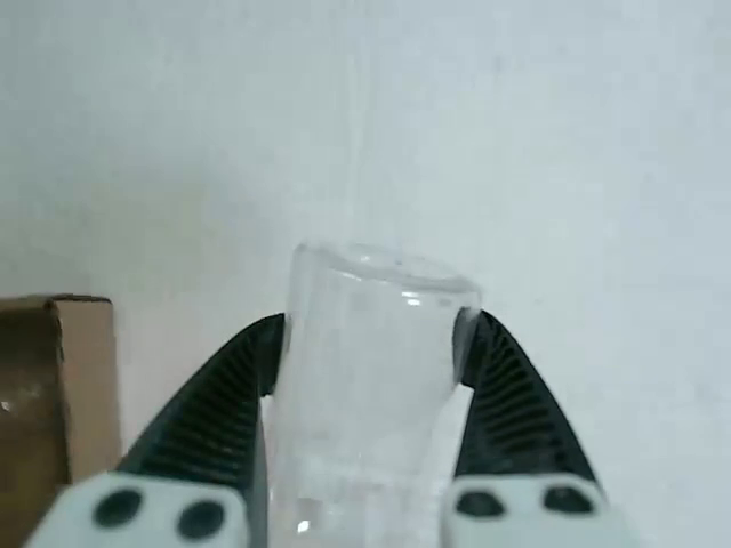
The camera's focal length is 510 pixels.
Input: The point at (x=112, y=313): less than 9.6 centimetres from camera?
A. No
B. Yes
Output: A.
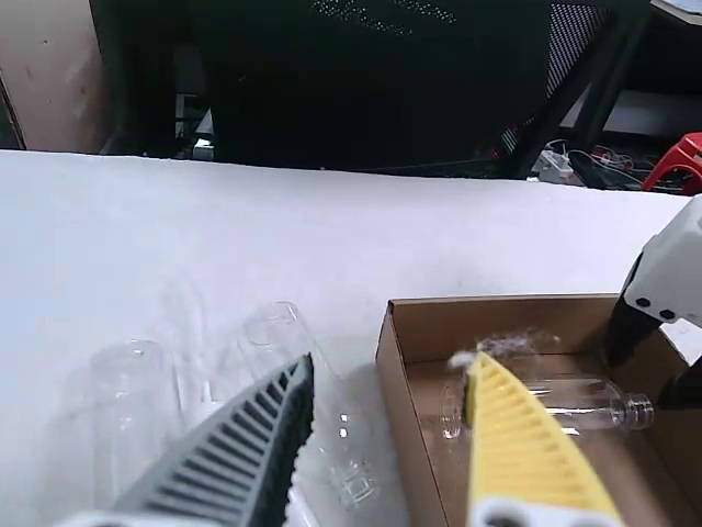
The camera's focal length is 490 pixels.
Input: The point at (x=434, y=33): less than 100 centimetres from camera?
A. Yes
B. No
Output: A.
